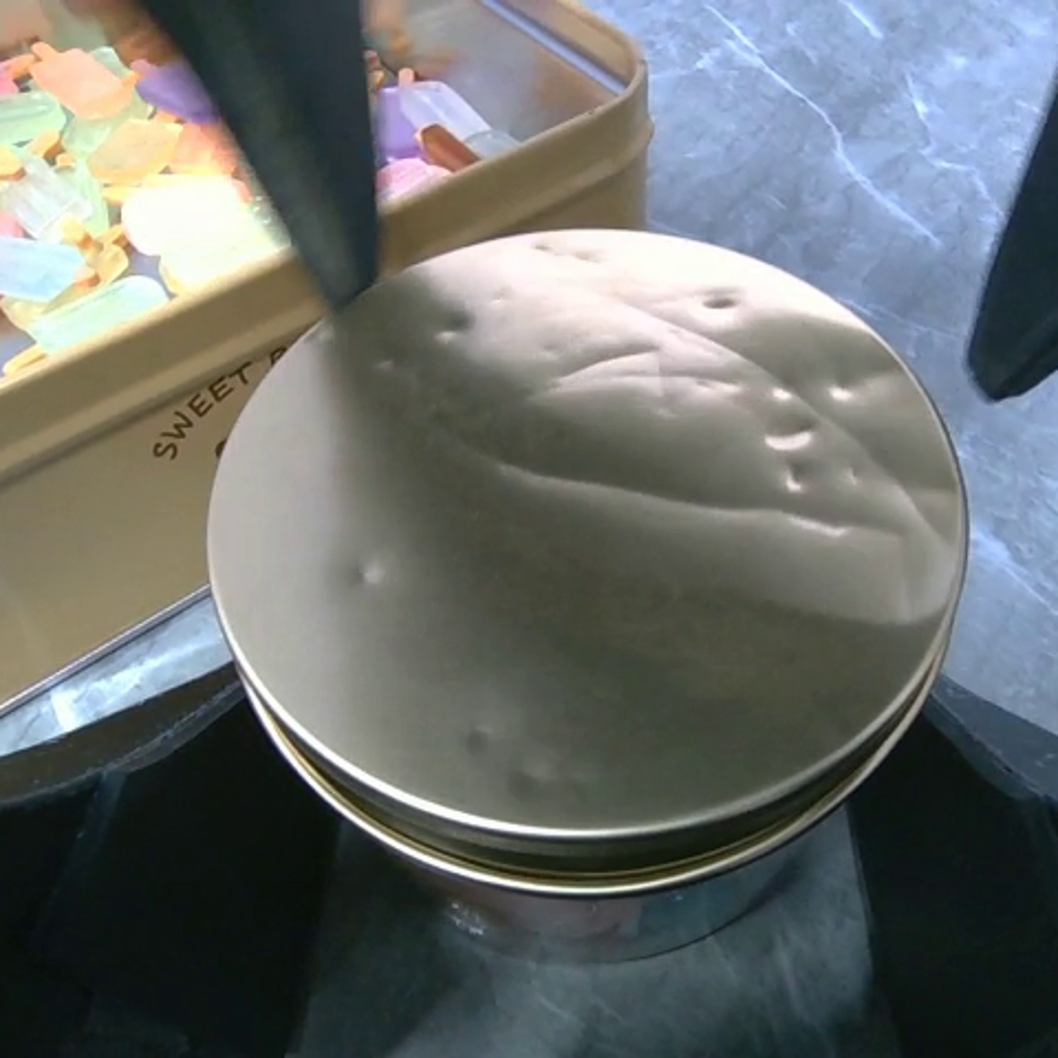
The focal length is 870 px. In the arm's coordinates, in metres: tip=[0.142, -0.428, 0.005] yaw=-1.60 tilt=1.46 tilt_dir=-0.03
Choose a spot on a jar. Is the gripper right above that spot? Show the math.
Jar: pixel (589, 534)
Spot straight below the gripper: (604, 637)
Gap right in the image: about -0.001 m
Gap up in the image: about -0.019 m (measured parallel to the ground, though from here the point appears above the landing spot)
Image right, in the arm's axes = (cos(yaw), sin(yaw)) = (cos(-1.60), sin(-1.60)) = (-0.029, -1.000)
Image up, in the arm's axes = (-sin(yaw), cos(yaw)) = (1.000, -0.029)
Move = gap right * image right + gap up * image up = -0.001 * (-0.029, -1.000) + (-0.019) * (1.000, -0.029) = (-0.019, 0.002) m
Goal = tip + move = (0.142, -0.428) + (-0.019, 0.002) = (0.123, -0.426) m
Distance to move = sqrt((-0.019)^2 + 0.002^2) = 0.019 m
Lined up (within 0.02 m)? 0.019 < 0.02, so yes
